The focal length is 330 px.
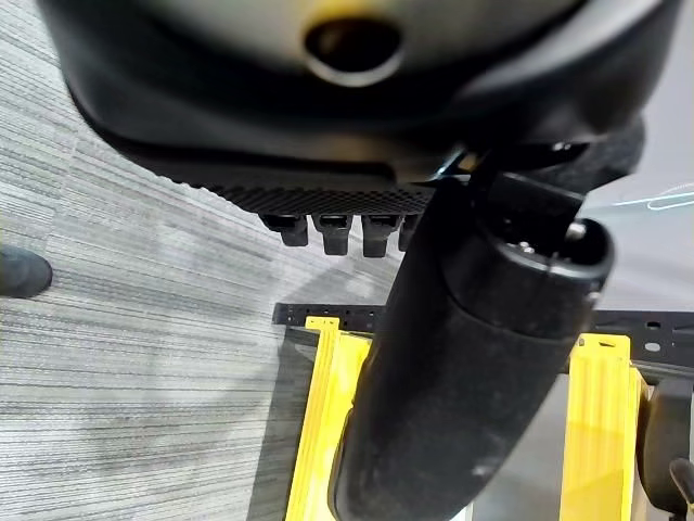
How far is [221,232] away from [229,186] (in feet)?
1.986

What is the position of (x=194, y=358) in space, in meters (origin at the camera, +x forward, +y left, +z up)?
(0.596, 0.307, -0.154)

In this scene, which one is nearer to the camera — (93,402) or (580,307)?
(580,307)

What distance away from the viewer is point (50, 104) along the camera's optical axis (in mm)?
462

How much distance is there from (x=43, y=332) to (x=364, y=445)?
0.586 metres

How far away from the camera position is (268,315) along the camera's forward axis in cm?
69.5

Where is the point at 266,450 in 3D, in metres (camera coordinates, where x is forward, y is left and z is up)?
(0.693, 0.206, -0.375)

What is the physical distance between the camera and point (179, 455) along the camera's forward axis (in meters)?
0.581

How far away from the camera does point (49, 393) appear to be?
0.464 metres

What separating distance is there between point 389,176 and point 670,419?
18.01 inches

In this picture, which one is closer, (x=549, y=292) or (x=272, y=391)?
(x=549, y=292)

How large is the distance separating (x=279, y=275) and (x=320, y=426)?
0.319 meters

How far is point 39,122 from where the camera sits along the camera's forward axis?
45.4 centimetres

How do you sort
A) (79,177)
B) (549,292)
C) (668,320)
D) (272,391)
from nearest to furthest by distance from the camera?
(549,292) < (668,320) < (79,177) < (272,391)

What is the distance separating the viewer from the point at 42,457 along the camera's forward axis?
0.458m

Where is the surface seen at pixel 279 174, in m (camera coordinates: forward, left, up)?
(0.065, 0.017, 0.020)

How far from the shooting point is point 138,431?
1.765 feet

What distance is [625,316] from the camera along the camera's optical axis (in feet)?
1.093

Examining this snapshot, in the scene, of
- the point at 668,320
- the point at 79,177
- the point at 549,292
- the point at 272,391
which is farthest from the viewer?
the point at 272,391

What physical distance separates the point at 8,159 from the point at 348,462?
0.622 metres

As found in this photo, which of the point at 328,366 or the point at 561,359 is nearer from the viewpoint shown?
the point at 561,359

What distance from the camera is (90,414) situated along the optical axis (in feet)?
1.626

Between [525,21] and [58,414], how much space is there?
0.677m
